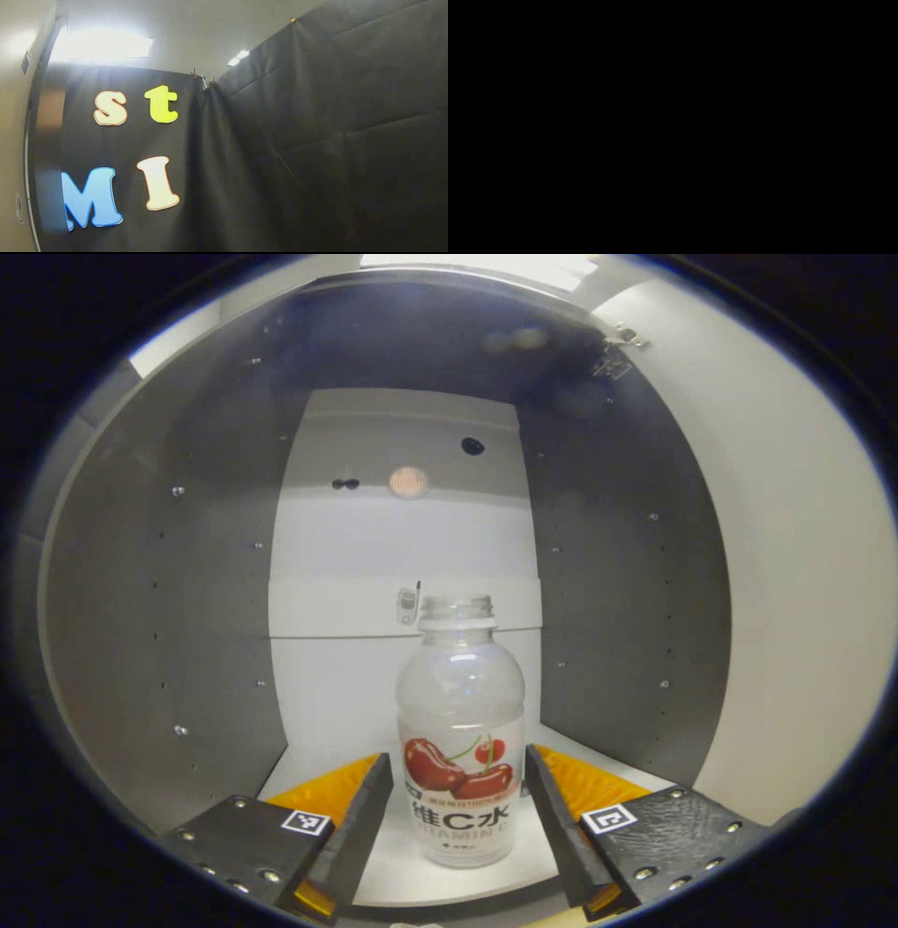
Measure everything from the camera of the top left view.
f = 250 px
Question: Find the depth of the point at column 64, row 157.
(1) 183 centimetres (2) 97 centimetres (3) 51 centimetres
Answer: 2

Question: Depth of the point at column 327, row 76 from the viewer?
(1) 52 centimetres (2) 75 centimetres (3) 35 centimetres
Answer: 2

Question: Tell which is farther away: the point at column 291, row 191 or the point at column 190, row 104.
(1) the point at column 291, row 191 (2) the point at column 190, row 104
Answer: 2

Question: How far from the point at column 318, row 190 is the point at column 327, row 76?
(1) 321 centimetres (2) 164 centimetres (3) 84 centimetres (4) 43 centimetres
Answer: 4

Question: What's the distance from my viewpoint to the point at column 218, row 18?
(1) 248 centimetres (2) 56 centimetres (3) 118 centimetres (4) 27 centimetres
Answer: 1

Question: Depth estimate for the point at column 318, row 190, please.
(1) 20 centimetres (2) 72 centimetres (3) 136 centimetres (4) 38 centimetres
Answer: 2

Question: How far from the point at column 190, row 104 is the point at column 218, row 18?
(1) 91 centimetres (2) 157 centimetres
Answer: 2

